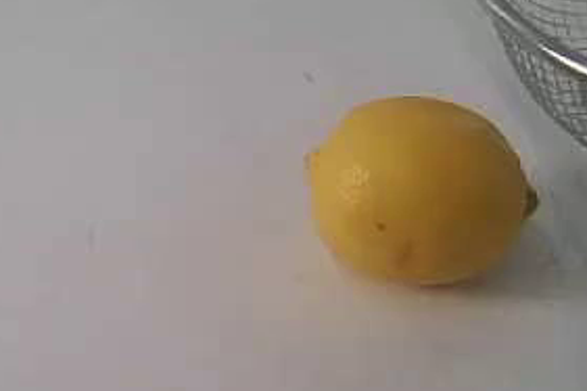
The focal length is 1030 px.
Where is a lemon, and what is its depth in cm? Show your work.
Position in the image: (420, 189)
Opposite edges: (310, 191), (535, 191)
Span in the image = 535 - 310 = 225 px
True span: about 6.3 cm
Distance from the camera = focal length * true span / span in the image = 1030 * 6.3 / 225 = 28.8 cm
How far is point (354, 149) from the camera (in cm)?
29.1
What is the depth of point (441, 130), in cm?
28.5
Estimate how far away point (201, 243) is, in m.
0.335
